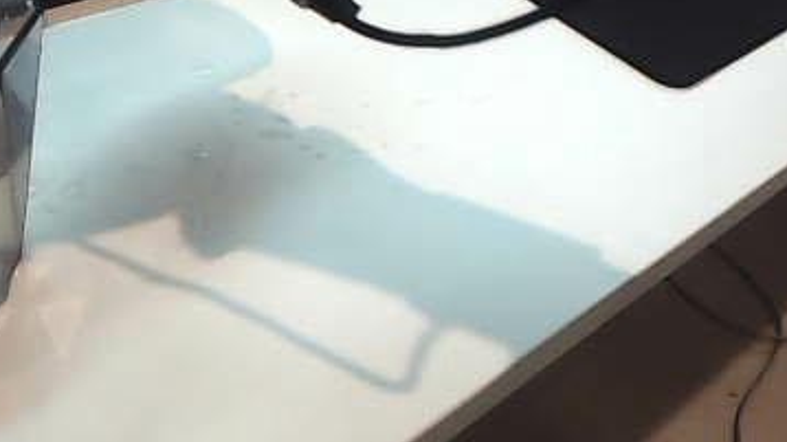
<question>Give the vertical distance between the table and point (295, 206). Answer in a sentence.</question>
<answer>Point (295, 206) is 0.0 inches above the table.</answer>
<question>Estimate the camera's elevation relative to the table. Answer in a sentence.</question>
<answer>The camera is 10.1 inches above the table.</answer>
